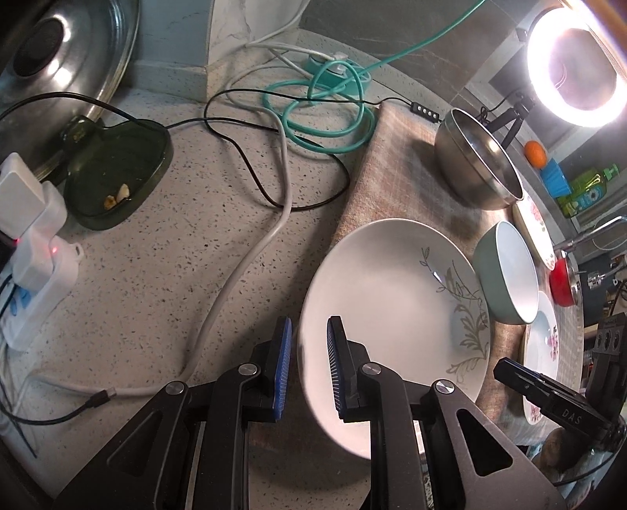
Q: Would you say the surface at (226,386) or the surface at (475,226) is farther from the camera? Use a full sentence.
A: Of the surface at (226,386) and the surface at (475,226), the more distant from the viewpoint is the surface at (475,226).
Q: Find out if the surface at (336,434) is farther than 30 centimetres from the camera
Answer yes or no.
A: No
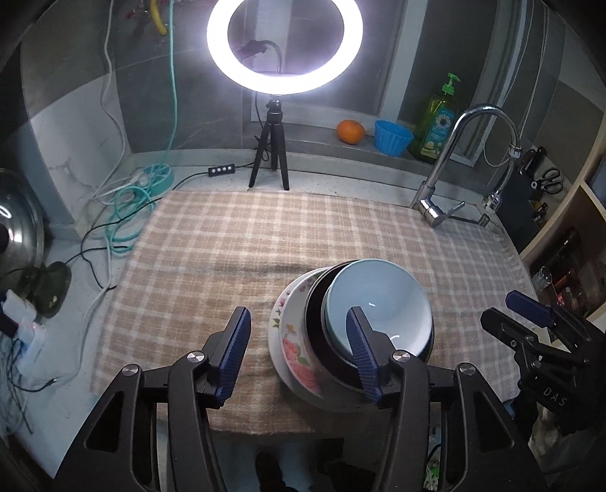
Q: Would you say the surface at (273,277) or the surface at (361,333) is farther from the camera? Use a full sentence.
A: Of the surface at (273,277) and the surface at (361,333), the more distant from the viewpoint is the surface at (273,277).
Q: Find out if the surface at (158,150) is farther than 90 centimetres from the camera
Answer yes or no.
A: No
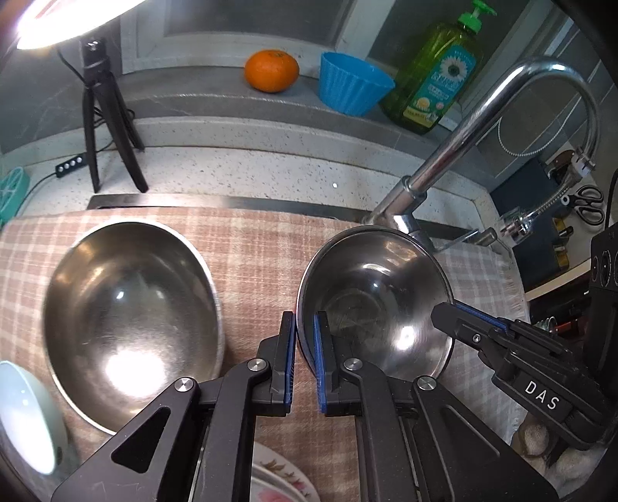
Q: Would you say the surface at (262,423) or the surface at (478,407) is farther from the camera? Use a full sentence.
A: Of the surface at (262,423) and the surface at (478,407), the more distant from the viewpoint is the surface at (478,407).
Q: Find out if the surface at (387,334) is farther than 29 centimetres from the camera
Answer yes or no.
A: No
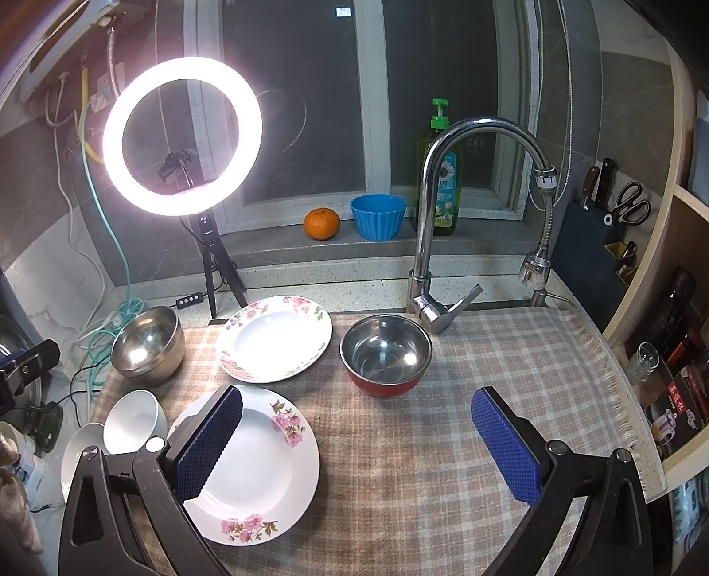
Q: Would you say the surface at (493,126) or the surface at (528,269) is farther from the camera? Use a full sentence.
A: Of the surface at (493,126) and the surface at (528,269), the more distant from the viewpoint is the surface at (528,269).
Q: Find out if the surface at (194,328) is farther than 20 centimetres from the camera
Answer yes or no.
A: Yes
